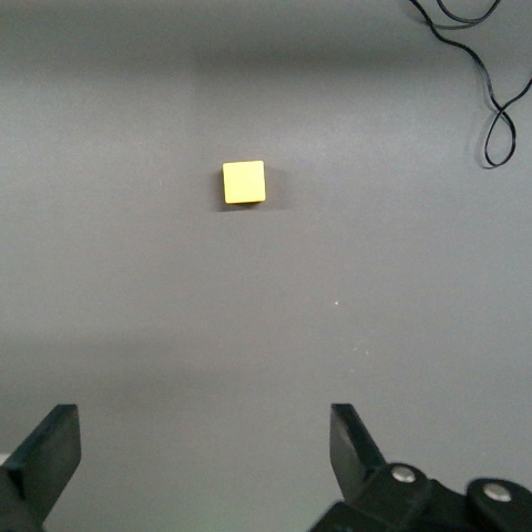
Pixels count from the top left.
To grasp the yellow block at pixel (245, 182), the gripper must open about 51 millimetres.
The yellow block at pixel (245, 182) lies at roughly 535 millimetres from the camera.
